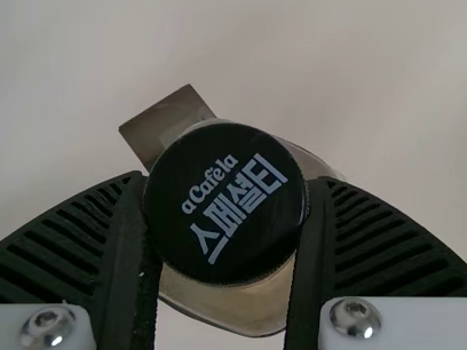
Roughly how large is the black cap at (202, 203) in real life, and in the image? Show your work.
Actual size ≈ 3.8 cm
Edges: (144, 203), (307, 203)
Size in pixels = 307 − 144 = 163 px
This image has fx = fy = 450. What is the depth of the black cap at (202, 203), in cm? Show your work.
Depth = focal length × actual size / size in pixels = 450 × 3.8 / 163 = 10.5 cm
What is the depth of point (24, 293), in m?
0.080
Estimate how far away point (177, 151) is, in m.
0.107
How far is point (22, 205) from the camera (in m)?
0.296
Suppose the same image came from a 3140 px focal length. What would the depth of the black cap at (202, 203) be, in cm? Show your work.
Depth = focal length × actual size / size in pixels = 3140 × 3.8 / 163 = 73.2 cm
